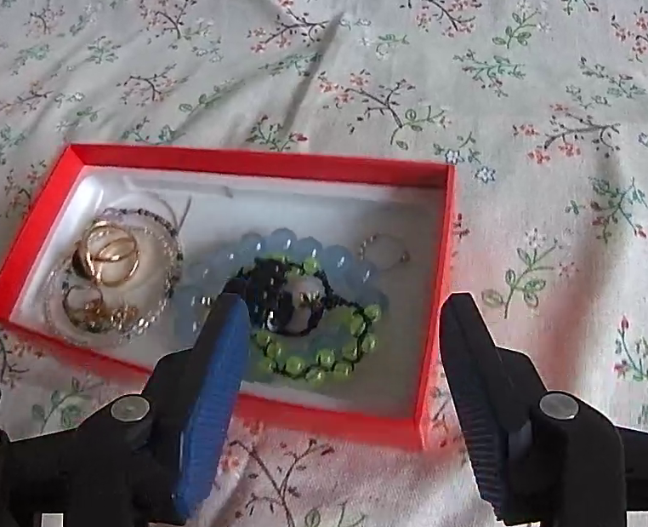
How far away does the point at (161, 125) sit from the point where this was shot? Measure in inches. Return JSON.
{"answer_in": 12}

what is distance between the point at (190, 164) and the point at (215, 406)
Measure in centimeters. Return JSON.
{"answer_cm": 14}

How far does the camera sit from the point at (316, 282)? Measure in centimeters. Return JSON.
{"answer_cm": 18}

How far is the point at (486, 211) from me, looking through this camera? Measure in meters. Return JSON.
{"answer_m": 0.23}

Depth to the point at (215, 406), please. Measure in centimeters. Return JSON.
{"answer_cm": 9}

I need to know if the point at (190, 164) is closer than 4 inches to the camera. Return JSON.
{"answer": false}

